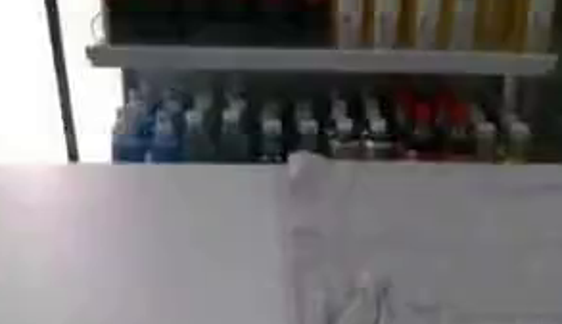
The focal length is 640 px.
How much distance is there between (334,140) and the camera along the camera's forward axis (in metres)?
1.270

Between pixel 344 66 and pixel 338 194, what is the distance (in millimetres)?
794

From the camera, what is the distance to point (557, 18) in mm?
1209

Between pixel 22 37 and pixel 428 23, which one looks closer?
pixel 428 23

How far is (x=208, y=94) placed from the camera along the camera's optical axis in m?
1.390

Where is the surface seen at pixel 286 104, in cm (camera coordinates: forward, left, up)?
(141.9, -1.6, 12.4)

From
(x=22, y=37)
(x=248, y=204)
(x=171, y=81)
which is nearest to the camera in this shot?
(x=248, y=204)

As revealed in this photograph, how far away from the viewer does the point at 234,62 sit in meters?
1.209

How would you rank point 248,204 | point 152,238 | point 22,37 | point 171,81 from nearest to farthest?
point 152,238 → point 248,204 → point 171,81 → point 22,37

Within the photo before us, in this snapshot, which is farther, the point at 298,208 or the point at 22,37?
the point at 22,37

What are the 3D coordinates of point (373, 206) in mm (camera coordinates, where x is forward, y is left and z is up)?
(426, -63, -30)

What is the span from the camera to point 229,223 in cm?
40.5

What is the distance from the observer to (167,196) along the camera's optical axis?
445mm

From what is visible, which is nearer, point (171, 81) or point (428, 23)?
point (428, 23)

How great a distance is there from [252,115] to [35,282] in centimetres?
103.3

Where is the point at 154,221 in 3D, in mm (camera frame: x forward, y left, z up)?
(408, 80, -39)

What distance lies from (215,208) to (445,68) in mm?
883

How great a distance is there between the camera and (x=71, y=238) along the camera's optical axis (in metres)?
0.389

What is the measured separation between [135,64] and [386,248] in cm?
93.9

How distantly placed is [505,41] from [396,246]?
3.144ft

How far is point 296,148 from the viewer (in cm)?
129.1

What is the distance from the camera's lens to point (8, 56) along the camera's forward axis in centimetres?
188.8

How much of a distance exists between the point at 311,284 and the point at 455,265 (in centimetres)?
8.6
